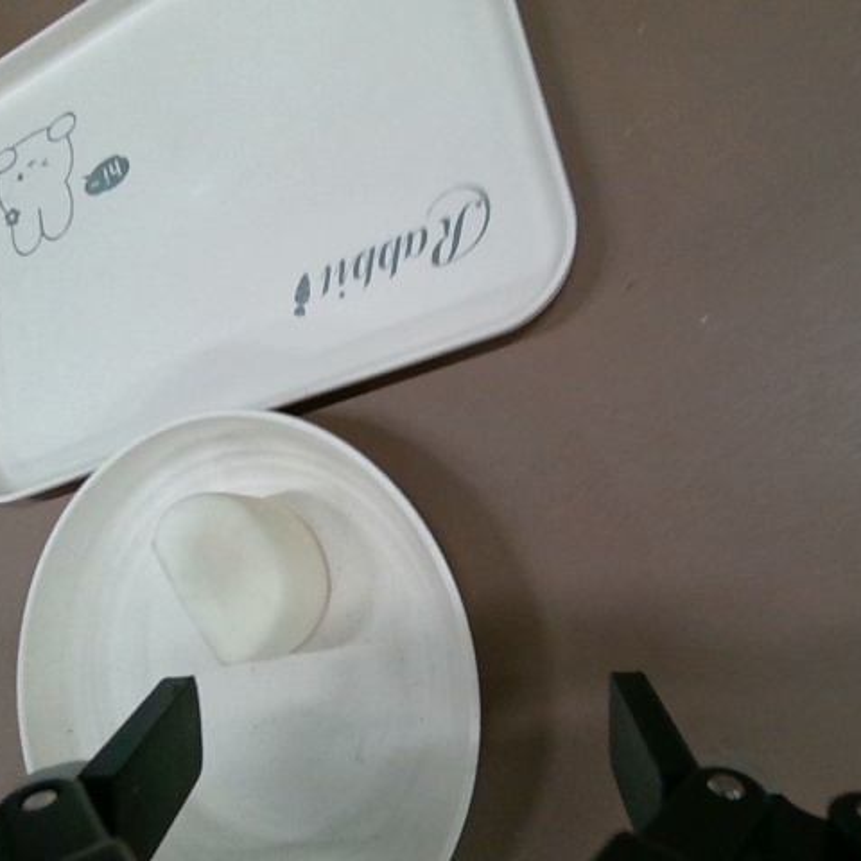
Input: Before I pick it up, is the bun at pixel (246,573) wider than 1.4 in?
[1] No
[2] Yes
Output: 2
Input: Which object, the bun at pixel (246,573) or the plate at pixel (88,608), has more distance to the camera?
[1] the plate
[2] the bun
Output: 1
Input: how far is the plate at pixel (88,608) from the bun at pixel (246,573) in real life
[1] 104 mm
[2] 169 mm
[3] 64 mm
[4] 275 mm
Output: 1
